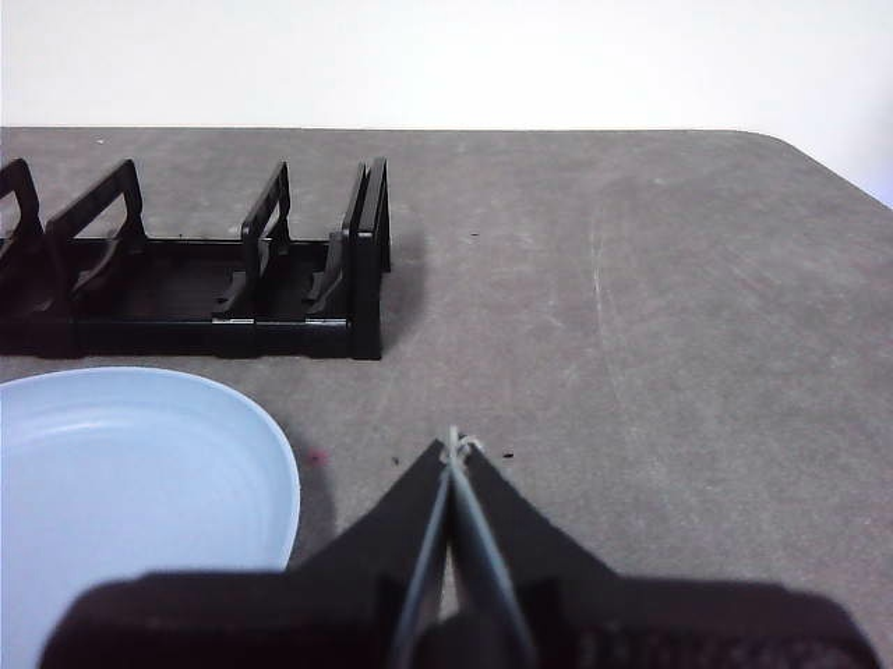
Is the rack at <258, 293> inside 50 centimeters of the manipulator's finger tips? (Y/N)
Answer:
Y
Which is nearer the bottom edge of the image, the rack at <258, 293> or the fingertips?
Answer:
the fingertips
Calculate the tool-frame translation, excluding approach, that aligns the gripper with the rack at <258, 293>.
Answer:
left 11.8 centimeters; down 4.2 centimeters
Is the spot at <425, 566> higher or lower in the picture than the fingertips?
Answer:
lower
